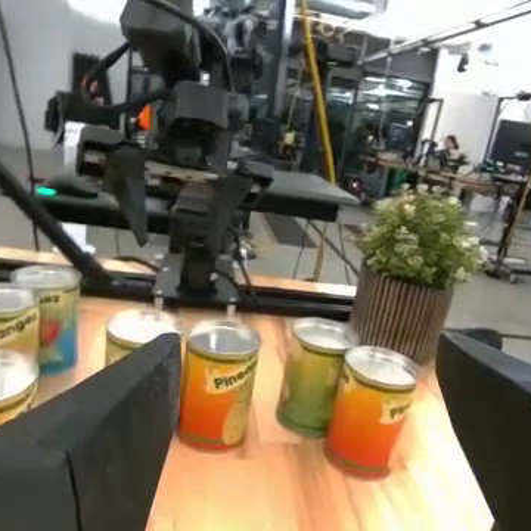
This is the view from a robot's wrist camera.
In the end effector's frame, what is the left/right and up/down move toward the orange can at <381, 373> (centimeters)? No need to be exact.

It's 8 cm right and 17 cm down.

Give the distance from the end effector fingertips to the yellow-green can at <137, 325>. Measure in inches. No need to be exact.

roughly 13 in

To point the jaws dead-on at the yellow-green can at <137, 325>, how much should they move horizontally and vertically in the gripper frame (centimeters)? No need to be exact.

It's 13 cm left and 14 cm down.

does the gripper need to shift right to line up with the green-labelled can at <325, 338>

yes

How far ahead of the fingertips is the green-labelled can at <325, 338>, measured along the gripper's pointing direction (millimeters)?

Something like 310 mm.

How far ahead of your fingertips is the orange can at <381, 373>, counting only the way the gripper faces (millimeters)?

251 mm more.

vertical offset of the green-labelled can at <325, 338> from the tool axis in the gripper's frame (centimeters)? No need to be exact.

Move the gripper 17 cm down.

